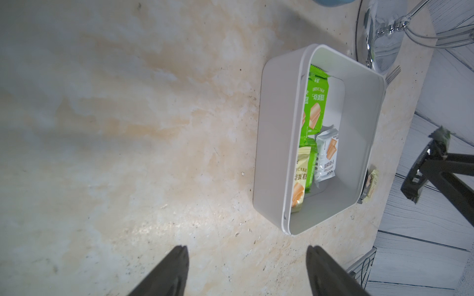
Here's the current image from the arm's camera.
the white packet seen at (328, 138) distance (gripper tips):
21.8 centimeters
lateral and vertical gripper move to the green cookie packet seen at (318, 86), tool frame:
right by 9.6 centimeters, up by 6.5 centimeters
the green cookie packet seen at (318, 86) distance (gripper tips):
19.3 centimeters
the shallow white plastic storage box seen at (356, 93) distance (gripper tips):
27.1 centimeters
